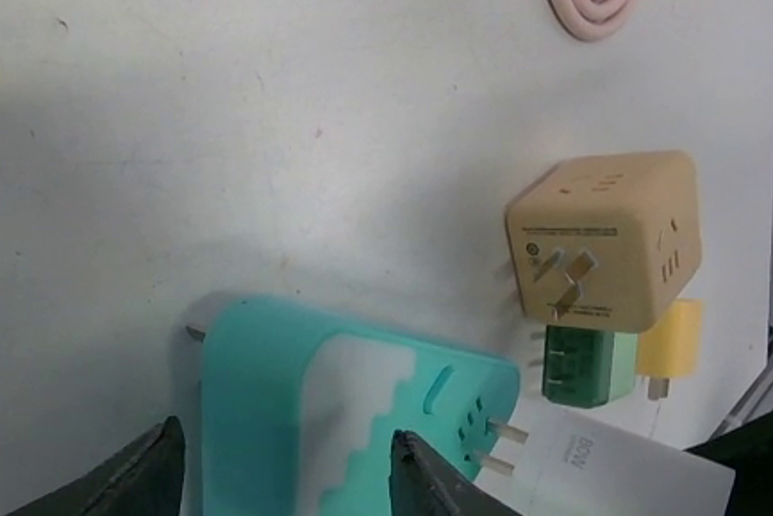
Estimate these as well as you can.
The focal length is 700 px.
Horizontal alignment with the white plug at pixel (620, 493) requires moving which way, left or right?

right

By how much, and which way, is the teal power strip at pixel (309, 390) off to the side of the gripper in mm?

5 right

Current distance from fingertips to the green plug at pixel (588, 365) in mm? Digits only.

209

